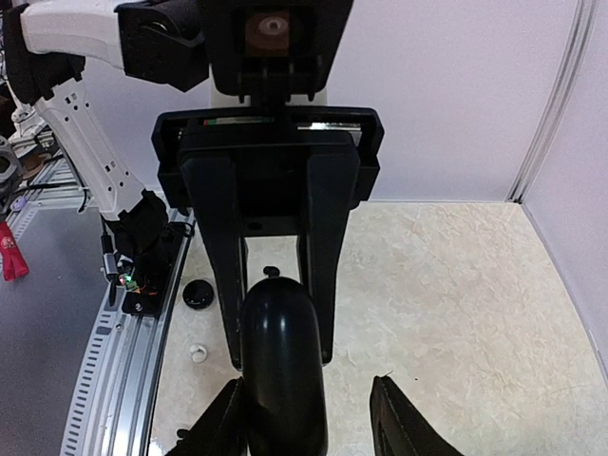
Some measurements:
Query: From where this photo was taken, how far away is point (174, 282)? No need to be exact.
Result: 0.50 m, roughly.
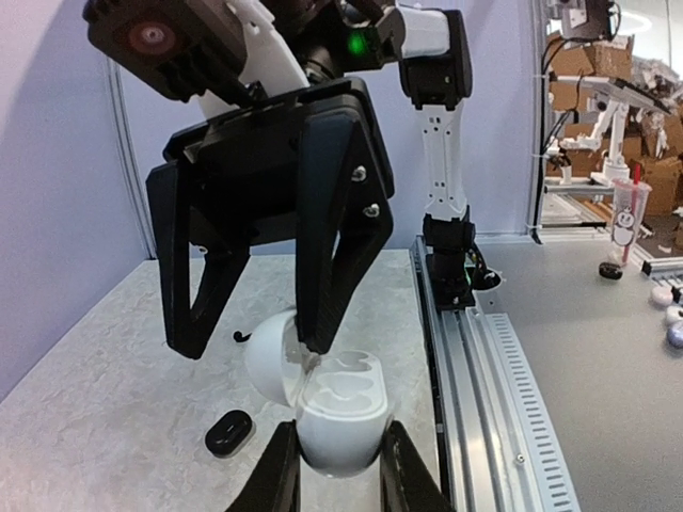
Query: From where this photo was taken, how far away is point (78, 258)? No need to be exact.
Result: 0.68 m, roughly.
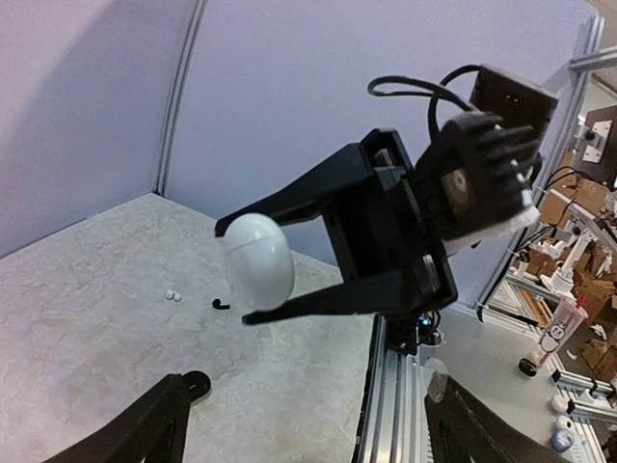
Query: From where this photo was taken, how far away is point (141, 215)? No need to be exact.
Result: 0.77 m, roughly.
